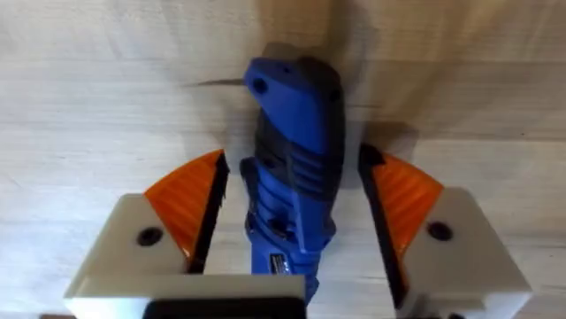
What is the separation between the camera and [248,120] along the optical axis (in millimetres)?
200

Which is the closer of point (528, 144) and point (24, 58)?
point (24, 58)

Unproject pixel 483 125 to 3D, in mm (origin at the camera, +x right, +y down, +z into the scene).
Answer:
(120, -18, 198)

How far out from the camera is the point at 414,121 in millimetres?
195

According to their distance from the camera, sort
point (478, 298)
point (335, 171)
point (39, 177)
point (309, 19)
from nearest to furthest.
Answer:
point (478, 298)
point (309, 19)
point (335, 171)
point (39, 177)

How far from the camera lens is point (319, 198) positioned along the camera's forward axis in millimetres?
192

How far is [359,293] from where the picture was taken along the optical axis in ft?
0.965

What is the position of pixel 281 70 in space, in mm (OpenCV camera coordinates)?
(-3, -47, 179)

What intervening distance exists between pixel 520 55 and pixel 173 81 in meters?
0.191

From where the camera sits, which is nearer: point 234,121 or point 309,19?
point 309,19

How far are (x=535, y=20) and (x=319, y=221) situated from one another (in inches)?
6.09

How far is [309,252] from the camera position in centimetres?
20.7

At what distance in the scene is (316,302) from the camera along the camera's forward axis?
11.91 inches

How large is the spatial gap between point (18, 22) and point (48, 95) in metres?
0.041

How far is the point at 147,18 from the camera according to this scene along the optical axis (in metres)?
0.169

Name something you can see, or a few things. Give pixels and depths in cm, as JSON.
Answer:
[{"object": "handle", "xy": [292, 116], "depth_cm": 17.8}]

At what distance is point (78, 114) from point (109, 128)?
0.019 m

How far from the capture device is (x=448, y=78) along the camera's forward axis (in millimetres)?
180
